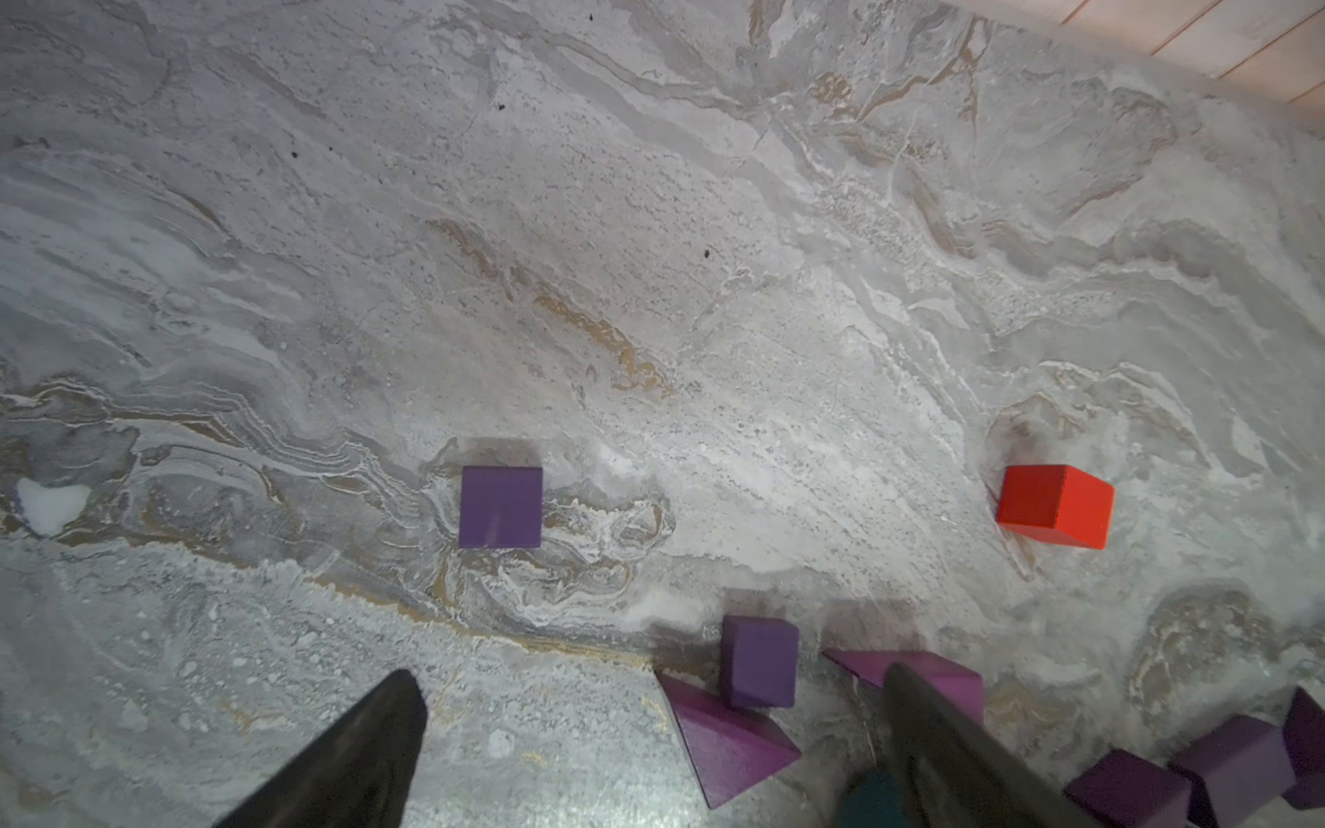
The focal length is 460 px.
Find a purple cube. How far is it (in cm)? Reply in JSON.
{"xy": [499, 506], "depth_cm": 17.7}
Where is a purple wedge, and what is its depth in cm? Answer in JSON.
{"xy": [724, 745], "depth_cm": 16.9}
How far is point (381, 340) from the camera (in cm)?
18.7
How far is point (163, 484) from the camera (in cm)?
16.8
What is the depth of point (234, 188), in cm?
18.3
